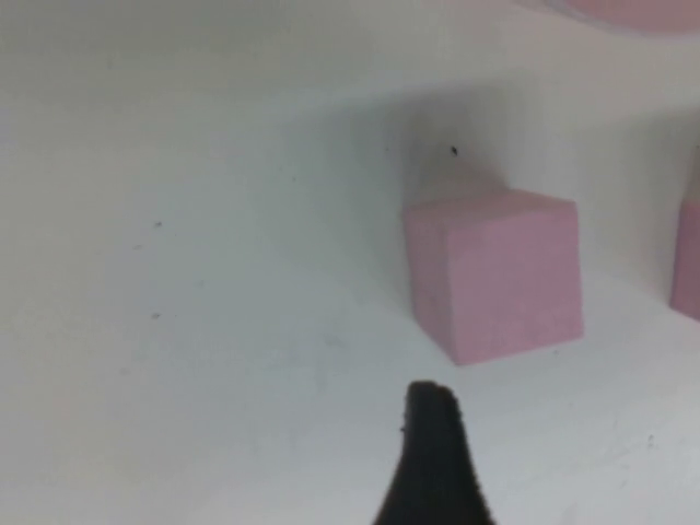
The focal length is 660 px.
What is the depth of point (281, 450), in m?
0.194
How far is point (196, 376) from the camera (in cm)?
18.3
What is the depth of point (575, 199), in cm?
20.2
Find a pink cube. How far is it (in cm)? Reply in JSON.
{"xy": [686, 276], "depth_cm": 21.5}
